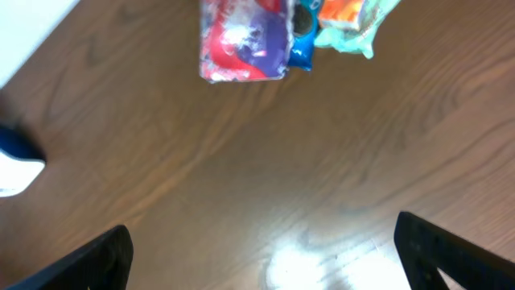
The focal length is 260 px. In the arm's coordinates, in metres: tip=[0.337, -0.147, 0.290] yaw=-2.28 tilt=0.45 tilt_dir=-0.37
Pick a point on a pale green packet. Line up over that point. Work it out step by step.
Pale green packet: at (349, 40)
Spot straight below the gripper: (288, 166)
Gap right in the picture ≈ 0.082 m
Gap up in the picture ≈ 0.172 m
Picture right, in the arm's axes = (cos(yaw), sin(yaw)) = (cos(-2.28), sin(-2.28)) = (-0.651, -0.759)
Picture up, in the arm's axes = (-sin(yaw), cos(yaw)) = (0.759, -0.651)
Move = gap right × picture right + gap up × picture up = 0.082 × (-0.651, -0.759) + 0.172 × (0.759, -0.651) = (0.077, -0.174) m
Goal = tip + move = (0.337, -0.147) + (0.077, -0.174) = (0.414, -0.321) m
Distance to move = √(0.077² + (-0.174)²) = 0.190 m
Already lined up (within 0.02 m)? 0.190 ≥ 0.02, so no
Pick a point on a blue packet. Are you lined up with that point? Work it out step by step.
Blue packet: at (298, 57)
Spot straight below the gripper: (288, 166)
Gap right in the picture ≈ 0.014 m
Gap up in the picture ≈ 0.153 m
Picture right, in the arm's axes = (cos(yaw), sin(yaw)) = (cos(-2.28), sin(-2.28)) = (-0.651, -0.759)
Picture up, in the arm's axes = (-sin(yaw), cos(yaw)) = (0.759, -0.651)
Move = gap right × picture right + gap up × picture up = 0.014 × (-0.651, -0.759) + 0.153 × (0.759, -0.651) = (0.107, -0.110) m
Goal = tip + move = (0.337, -0.147) + (0.107, -0.110) = (0.444, -0.257) m
Distance to move = √(0.107² + (-0.110)²) = 0.153 m
Lined up (within 0.02 m)? 0.153 ≥ 0.02, so no
